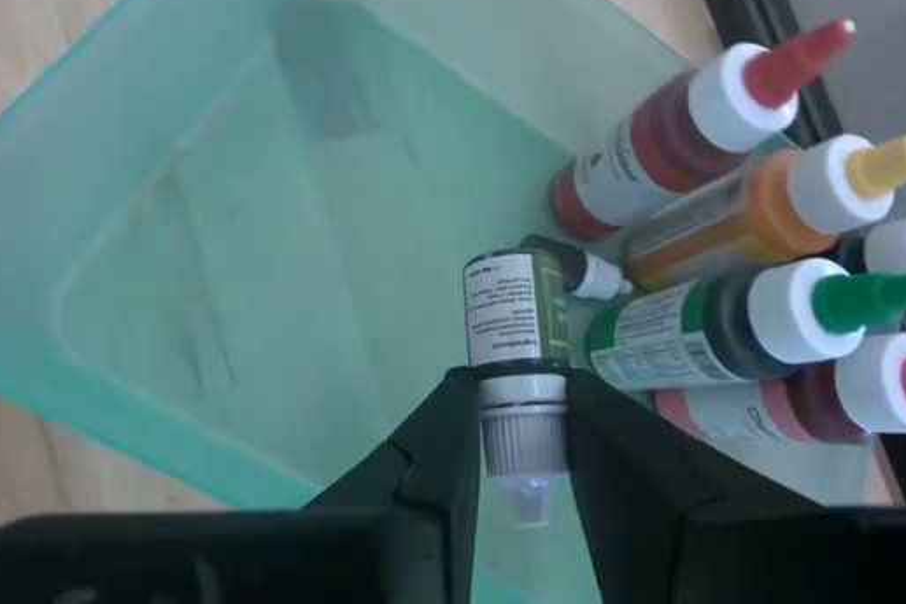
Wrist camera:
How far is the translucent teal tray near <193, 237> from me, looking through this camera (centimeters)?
19.1 centimeters
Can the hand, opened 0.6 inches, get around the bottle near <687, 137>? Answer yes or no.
no
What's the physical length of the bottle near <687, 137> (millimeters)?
116 millimeters
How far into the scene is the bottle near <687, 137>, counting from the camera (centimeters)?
16.9 centimeters
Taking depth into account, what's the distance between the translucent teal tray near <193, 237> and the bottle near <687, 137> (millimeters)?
161 millimeters
